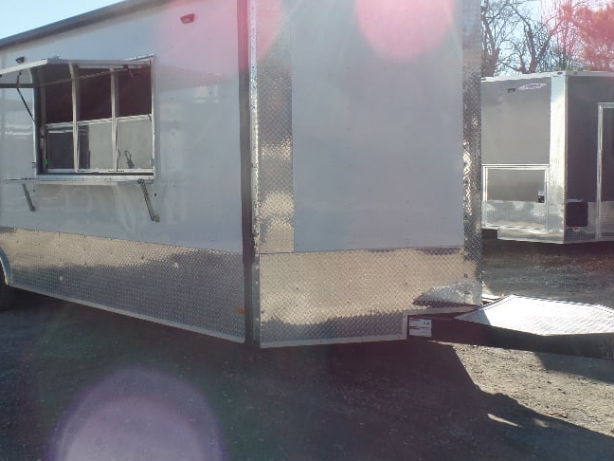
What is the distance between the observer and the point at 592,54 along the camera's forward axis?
877 inches

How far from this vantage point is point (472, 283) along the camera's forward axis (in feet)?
15.5

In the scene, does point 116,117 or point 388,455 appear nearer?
point 388,455

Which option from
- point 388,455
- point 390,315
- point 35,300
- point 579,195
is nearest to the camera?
point 388,455

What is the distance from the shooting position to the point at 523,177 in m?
9.46

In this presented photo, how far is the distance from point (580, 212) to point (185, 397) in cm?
624

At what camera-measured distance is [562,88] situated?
8.87 metres

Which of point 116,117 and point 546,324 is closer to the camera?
point 546,324

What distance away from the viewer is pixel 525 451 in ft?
12.8

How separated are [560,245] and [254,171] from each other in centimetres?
720

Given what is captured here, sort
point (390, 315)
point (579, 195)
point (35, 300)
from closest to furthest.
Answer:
1. point (390, 315)
2. point (35, 300)
3. point (579, 195)

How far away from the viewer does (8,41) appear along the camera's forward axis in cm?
641

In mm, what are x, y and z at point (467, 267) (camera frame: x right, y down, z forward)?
(1033, 238, 4691)

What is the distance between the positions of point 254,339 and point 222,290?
40 cm

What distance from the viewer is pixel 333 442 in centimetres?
399

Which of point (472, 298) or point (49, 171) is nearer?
point (472, 298)

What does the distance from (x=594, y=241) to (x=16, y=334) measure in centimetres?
692

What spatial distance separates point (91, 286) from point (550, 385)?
3.53 metres

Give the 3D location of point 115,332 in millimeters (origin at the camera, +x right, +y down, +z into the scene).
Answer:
(-1715, 910, 6252)

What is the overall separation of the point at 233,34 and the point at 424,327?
2188 mm

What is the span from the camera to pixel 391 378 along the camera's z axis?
5.03m

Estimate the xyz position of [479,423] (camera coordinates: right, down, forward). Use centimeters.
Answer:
(100, 112, 428)

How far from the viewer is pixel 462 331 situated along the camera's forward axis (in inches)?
173
